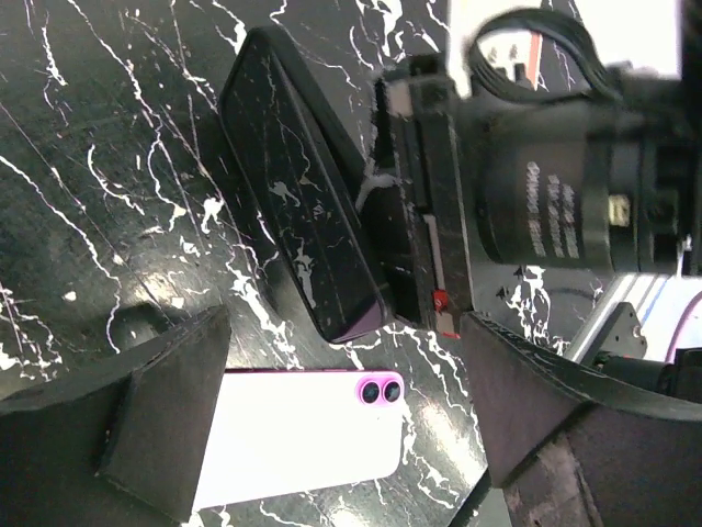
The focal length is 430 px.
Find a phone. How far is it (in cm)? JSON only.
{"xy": [291, 433], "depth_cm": 25.1}
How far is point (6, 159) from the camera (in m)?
0.19
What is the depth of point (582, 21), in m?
0.46
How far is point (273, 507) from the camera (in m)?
0.25
